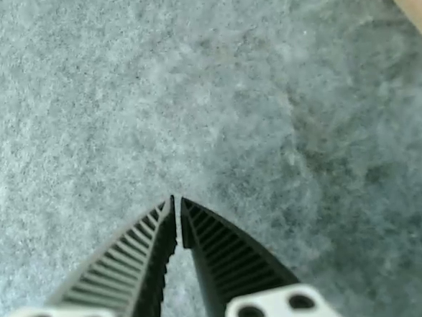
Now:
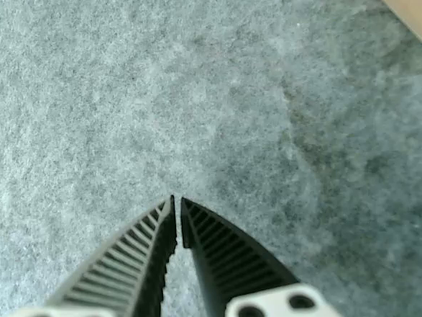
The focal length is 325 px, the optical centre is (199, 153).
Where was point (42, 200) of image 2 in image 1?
[39, 195]
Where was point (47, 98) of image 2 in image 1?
[49, 93]
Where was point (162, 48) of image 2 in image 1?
[167, 49]
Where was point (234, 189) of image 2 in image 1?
[235, 192]
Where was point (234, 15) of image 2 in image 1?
[241, 20]
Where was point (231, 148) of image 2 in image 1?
[233, 151]
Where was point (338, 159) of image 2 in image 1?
[340, 167]
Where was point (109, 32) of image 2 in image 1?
[115, 30]
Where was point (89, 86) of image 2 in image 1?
[92, 83]
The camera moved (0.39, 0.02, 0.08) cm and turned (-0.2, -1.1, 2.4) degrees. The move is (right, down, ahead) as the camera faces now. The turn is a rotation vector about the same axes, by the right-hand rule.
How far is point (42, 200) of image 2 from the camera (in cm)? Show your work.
Same point in image 1: (39, 195)
Lens distortion: small
With the camera's turn undone = (39, 195) rotated by (0.2, 1.1, -2.4) degrees = (49, 200)
Shift in x = 49 - 42 = 7 px, too small to triangulate
Estimated depth ≈ 18.5 cm
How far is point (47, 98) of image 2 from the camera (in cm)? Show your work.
Same point in image 1: (49, 93)
Lens distortion: small
With the camera's turn undone = (49, 93) rotated by (0.2, 1.1, -2.4) degrees = (54, 99)
Shift in x = 54 - 47 = 7 px, too small to triangulate
Estimated depth ≈ 19.2 cm
